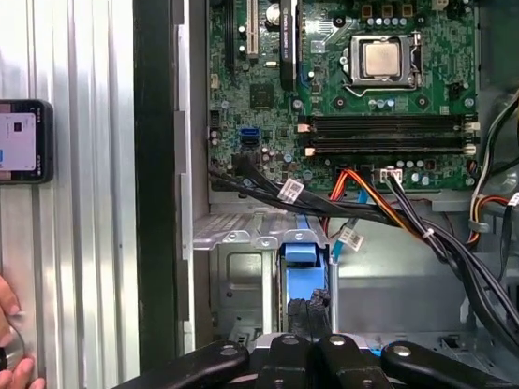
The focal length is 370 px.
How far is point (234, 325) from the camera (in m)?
0.35
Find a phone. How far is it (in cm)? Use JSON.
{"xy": [18, 125], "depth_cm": 34.6}
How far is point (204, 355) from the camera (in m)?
0.11
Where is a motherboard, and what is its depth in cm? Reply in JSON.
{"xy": [343, 66], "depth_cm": 33.6}
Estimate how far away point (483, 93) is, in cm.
34.8
